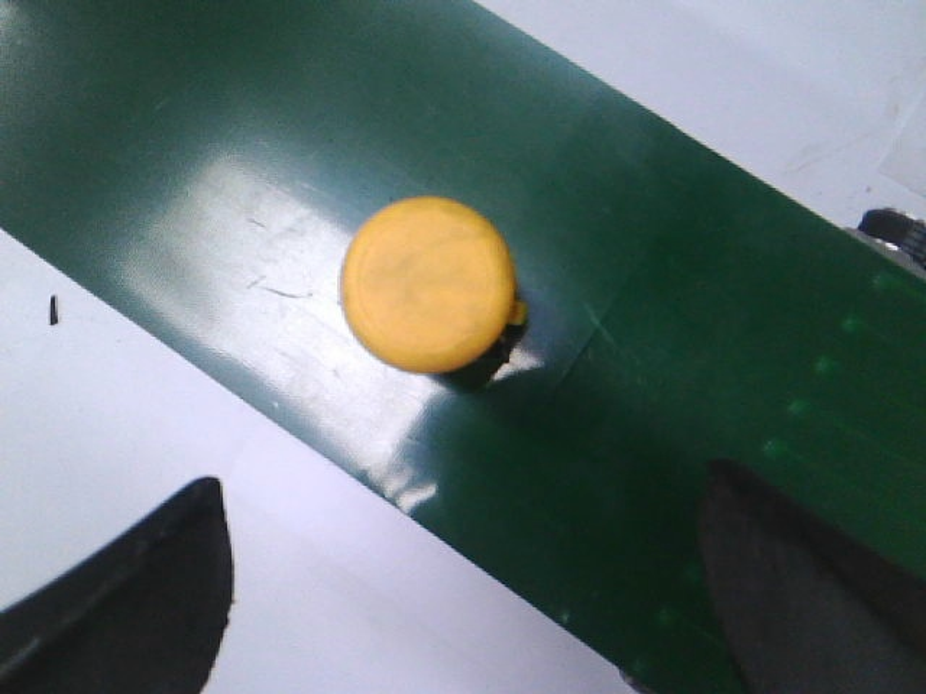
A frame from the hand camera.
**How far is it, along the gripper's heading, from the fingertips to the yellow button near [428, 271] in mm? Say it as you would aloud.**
Thirty millimetres.

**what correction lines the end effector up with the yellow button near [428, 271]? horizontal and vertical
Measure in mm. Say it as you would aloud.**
Left nine millimetres, up thirty-five millimetres.

